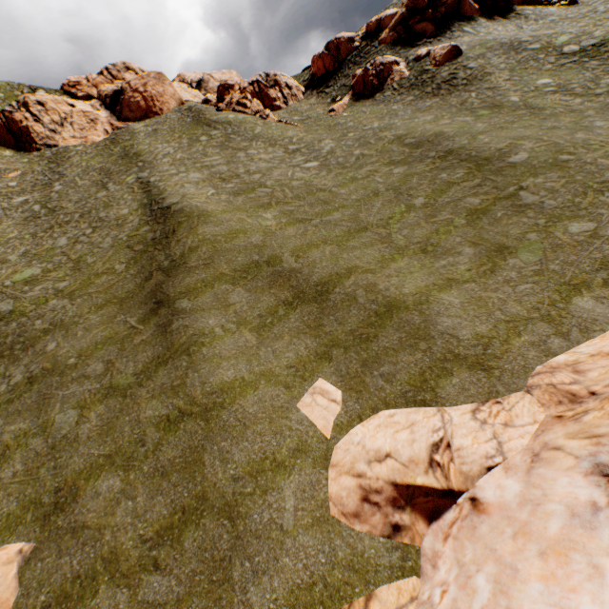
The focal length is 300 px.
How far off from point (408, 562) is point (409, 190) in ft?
61.6

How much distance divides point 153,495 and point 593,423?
1208cm

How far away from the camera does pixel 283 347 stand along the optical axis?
12812mm

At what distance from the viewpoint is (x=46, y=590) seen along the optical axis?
28.3ft

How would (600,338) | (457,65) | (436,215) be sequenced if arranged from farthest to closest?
1. (457,65)
2. (436,215)
3. (600,338)

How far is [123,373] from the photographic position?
1341 centimetres

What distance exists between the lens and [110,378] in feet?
44.0

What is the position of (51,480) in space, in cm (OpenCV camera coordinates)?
(-906, 629, 1091)

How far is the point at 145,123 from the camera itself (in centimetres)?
3922

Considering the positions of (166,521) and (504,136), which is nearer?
(166,521)

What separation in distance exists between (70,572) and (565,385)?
1516cm

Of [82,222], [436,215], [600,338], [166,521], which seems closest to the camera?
[166,521]

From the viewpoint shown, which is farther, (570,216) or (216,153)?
(216,153)

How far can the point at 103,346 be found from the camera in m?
14.9

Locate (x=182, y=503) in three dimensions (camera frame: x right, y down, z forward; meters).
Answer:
(-3.67, 5.99, 9.15)

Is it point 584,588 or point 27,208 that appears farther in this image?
point 27,208

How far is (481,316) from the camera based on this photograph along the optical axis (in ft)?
38.1

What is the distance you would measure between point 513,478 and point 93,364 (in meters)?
16.4

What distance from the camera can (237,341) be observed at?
521 inches

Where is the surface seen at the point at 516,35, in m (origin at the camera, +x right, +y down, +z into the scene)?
(22.86, -29.02, 32.88)

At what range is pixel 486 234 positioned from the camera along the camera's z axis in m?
14.9

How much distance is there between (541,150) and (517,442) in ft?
59.0

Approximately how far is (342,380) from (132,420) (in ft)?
26.6
